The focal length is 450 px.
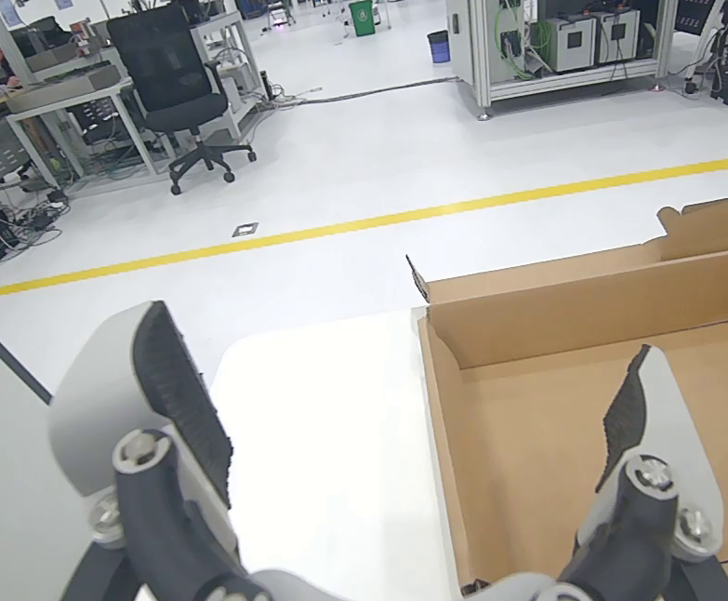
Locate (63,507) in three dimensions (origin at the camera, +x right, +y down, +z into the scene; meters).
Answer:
(-0.355, 0.243, 0.523)

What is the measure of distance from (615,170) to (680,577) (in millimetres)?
2469

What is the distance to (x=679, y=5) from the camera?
259.8 centimetres

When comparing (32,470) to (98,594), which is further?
(32,470)

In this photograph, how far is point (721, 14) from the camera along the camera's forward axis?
2.541m

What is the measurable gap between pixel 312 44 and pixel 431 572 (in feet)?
21.168

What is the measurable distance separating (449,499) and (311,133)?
11.732 feet

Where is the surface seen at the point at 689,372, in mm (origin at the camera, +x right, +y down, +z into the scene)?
(267, 58, 336)

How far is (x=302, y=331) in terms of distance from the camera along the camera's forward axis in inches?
19.83

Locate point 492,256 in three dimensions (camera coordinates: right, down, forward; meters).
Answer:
(0.523, -0.180, 1.787)

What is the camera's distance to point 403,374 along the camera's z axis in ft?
1.400

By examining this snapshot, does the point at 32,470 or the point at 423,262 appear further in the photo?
the point at 423,262

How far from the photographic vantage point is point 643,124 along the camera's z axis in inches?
95.80

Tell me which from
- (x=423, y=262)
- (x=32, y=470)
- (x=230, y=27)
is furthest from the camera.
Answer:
(x=230, y=27)

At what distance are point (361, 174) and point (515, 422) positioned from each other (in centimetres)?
251.4

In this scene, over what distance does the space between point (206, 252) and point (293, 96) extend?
2.584 metres

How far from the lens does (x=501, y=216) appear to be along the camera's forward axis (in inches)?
78.65

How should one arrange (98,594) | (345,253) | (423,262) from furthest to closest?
(345,253) > (423,262) > (98,594)

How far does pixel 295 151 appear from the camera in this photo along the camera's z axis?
325.6cm

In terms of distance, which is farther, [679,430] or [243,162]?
[243,162]

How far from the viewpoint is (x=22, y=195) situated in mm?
3705

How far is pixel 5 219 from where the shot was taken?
10.292ft

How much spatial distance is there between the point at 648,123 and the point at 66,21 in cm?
492.2
